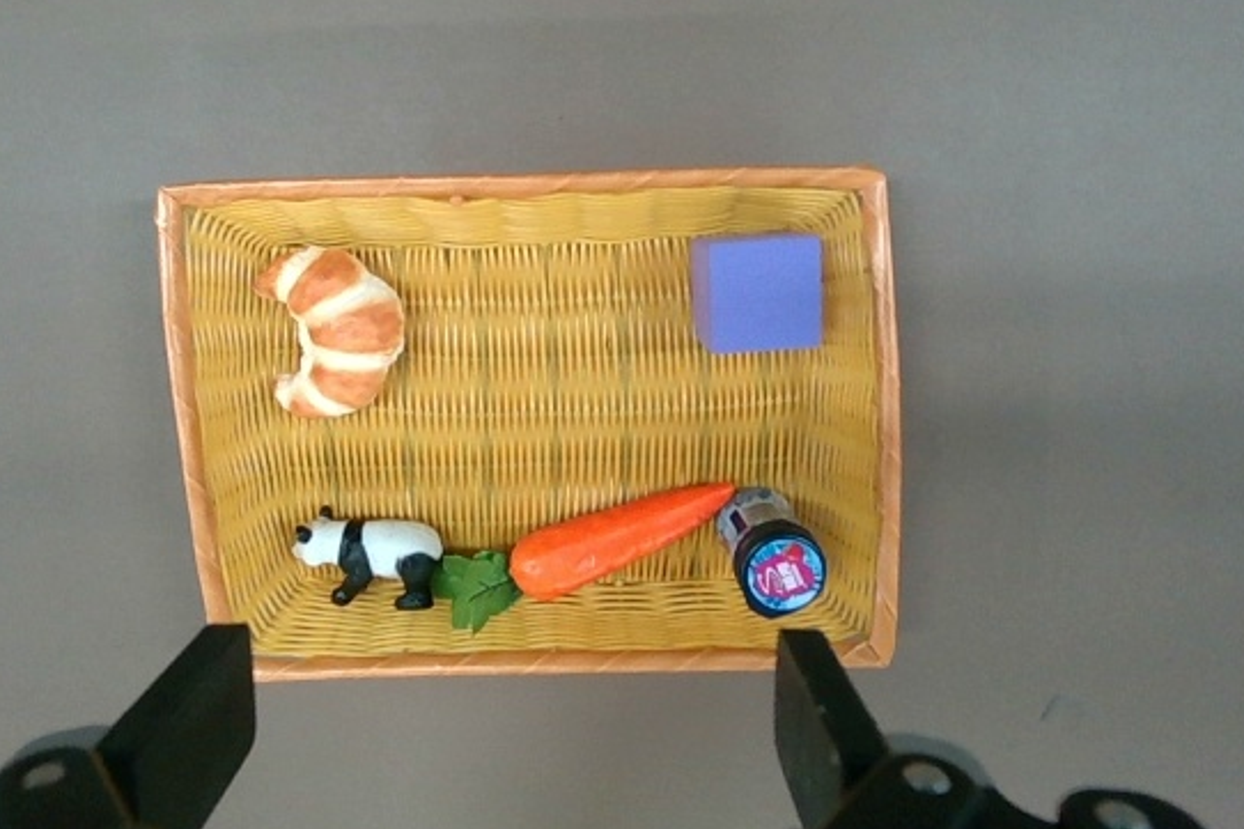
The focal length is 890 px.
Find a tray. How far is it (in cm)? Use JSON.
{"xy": [529, 196], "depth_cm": 48.4}
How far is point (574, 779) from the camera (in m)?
0.588
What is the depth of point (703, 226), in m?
0.525
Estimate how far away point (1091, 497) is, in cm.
56.7
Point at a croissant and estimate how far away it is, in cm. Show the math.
Position in the image: (338, 329)
Opposite edges: (320, 247), (350, 414)
Apparent span = √((350 − 320)² + (414 − 247)²) = 170 px
Real span ≈ 9.7 cm
Depth = focal length × real span ÷ apparent span = 890 × 9.7 ÷ 170 = 50.8 cm
